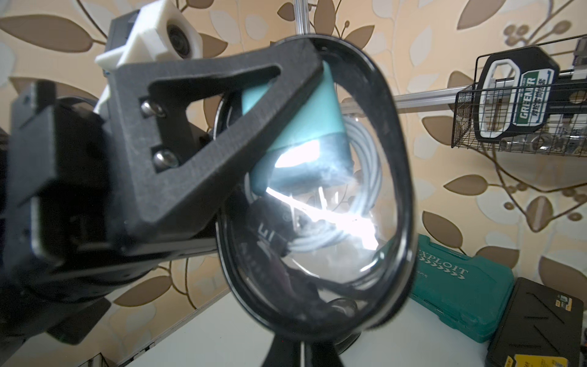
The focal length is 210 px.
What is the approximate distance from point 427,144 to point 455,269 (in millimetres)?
283

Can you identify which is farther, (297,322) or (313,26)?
(313,26)

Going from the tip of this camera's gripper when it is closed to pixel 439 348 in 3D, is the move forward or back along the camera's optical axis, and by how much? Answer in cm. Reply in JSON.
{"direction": "forward", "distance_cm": 28.1}

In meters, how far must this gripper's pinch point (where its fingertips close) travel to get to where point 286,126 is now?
0.072

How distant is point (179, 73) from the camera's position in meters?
0.082

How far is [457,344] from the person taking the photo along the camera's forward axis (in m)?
0.378

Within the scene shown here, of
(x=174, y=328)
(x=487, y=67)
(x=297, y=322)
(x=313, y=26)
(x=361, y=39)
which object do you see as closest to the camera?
(x=297, y=322)

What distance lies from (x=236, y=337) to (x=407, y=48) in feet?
2.465

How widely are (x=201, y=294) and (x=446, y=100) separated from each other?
796mm

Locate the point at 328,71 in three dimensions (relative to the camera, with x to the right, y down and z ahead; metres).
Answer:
(0.012, -0.040, 0.081)

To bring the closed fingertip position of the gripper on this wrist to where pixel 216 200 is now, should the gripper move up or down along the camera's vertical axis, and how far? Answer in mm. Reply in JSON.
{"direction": "up", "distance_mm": 43}

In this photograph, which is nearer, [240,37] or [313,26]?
[240,37]

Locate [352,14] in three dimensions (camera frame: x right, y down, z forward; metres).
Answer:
(0.153, -0.440, 0.585)

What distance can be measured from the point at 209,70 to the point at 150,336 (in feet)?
2.276

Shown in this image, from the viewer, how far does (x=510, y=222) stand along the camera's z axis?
0.457 meters

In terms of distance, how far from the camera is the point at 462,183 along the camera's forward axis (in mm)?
502

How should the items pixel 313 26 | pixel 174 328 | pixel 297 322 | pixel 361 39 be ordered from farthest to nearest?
1. pixel 313 26
2. pixel 361 39
3. pixel 174 328
4. pixel 297 322

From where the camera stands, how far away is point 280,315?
0.071m

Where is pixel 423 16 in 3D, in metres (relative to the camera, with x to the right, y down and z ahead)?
(0.287, -0.351, 0.472)

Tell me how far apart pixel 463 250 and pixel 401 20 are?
0.570 m

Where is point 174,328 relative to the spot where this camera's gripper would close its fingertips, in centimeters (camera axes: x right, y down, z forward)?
(-32.0, 30.6, 43.2)

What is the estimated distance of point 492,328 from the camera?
365 mm

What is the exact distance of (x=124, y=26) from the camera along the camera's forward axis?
0.124 meters

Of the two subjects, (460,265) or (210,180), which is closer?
(210,180)

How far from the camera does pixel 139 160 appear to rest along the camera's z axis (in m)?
0.069

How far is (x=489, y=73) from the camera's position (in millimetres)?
320

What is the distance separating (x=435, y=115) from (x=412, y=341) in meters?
0.464
